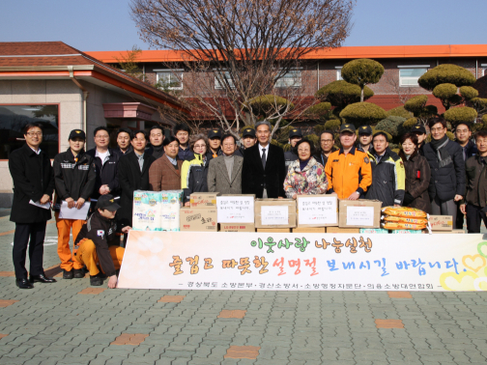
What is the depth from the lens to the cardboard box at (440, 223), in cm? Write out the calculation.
Edges: (428, 222), (452, 222)
Real span across the view ≈ 29.7 cm
Apparent span = 452 - 428 = 24 px
Focal length ≈ 410 px
Depth = focal length · real span / apparent span = 410 · 29.7 / 24 = 507.4 cm
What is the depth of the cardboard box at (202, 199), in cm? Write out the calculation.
Edges: (189, 200), (216, 199)
Real span across the view ≈ 32.4 cm
Apparent span = √((216 - 189)² + (200 - 199)²) = 27 px
Depth = focal length · real span / apparent span = 410 · 32.4 / 27 = 492.0 cm
